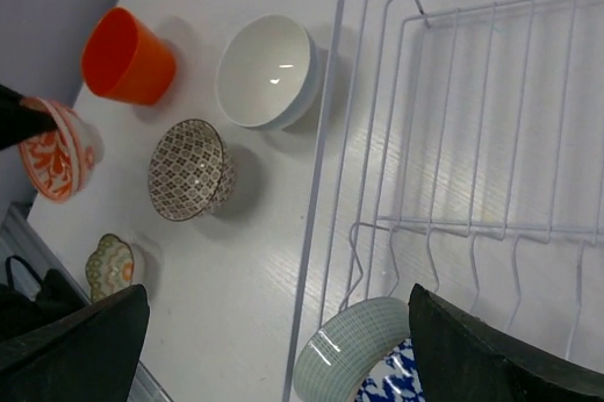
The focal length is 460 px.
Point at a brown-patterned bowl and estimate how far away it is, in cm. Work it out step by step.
Position in the image: (192, 167)
Edge pixels: (176, 125), (200, 213)
Span in pixels = sqrt((200 - 176)^2 + (213 - 125)^2) = 91 px
Physical span: about 10.6 cm
Distance = focal length * physical span / span in pixels = 460 * 10.6 / 91 = 53.6 cm
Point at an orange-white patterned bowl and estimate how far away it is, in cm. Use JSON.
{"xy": [59, 158], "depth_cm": 50.3}
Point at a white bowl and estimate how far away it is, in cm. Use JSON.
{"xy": [268, 69], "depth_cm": 50.1}
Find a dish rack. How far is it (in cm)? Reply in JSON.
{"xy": [486, 160], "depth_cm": 39.5}
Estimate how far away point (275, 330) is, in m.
0.494
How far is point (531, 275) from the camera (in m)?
0.366
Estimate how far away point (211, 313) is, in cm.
54.5
